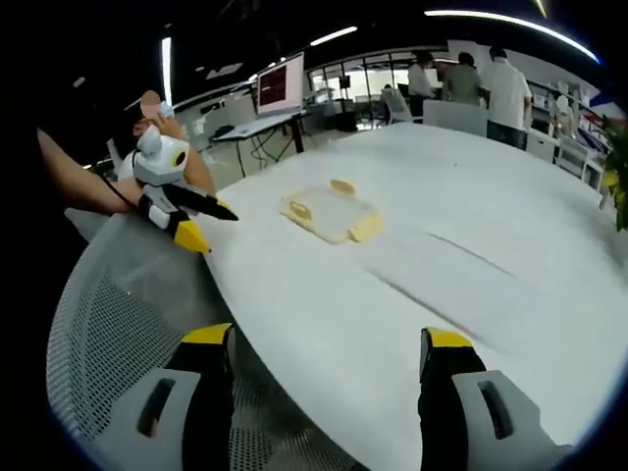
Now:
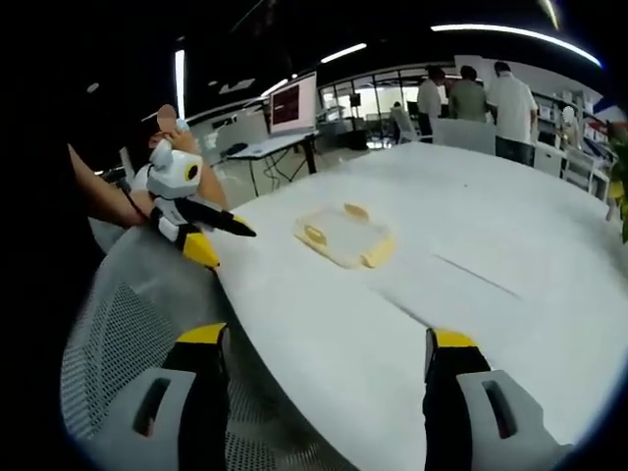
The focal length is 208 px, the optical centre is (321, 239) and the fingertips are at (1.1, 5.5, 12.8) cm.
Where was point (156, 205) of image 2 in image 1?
[144, 193]
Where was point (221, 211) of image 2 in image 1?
[205, 196]
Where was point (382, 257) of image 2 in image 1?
[369, 232]
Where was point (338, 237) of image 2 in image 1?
[324, 214]
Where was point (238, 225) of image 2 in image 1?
[222, 209]
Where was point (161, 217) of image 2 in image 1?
[151, 205]
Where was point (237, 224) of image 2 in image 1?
[221, 208]
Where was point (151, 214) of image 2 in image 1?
[139, 202]
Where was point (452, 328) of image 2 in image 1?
[446, 309]
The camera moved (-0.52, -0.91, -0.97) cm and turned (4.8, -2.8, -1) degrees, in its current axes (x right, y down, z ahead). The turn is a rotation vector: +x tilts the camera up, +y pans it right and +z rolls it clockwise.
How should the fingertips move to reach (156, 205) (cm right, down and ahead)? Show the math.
Match in image 1: (144, 193)
Lens distortion: too large to triangulate
Depth by eye ≈ 21.1 cm
Right of the camera ≈ -22.1 cm
Down from the camera ≈ -4.5 cm
Offset = (right, down, depth) − fingertips = (-22.1, -4.5, 21.1) − (1.1, 5.5, 12.8) = (-23.2, -10.0, 8.3) cm
Between the fingers? no
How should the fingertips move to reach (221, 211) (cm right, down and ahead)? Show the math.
Match in image 1: (205, 196)
Lens distortion: too large to triangulate
Depth by eye ≈ 30.2 cm
Right of the camera ≈ -15.9 cm
Down from the camera ≈ -4.4 cm
Offset = (right, down, depth) − fingertips = (-15.9, -4.4, 30.2) − (1.1, 5.5, 12.8) = (-17.0, -9.9, 17.4) cm
Between the fingers? no
